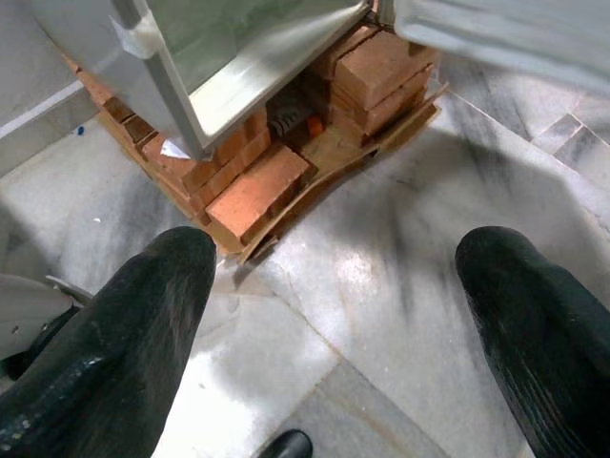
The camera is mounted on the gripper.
**Question:** For this image, determine the depth of the spot at 443,423. Tell me briefly.
**Answer:** 640 mm from the camera.

**Question:** depth of the spot at 380,170
Tell me briefly.
**Answer:** About 809 mm from the camera.

**Question:** does the camera sit more than 400 mm from the spot at 577,114
Reply YES or NO.
**Answer:** YES

**Question:** Depth of the spot at 272,279 from the viewer? Tell me briefly.
**Answer:** Looks like 720 mm.

**Question:** How far away does the spot at 355,254 sit from the point where this was shot? Tell me briefly.
**Answer:** The camera is 743 mm from the spot at 355,254.

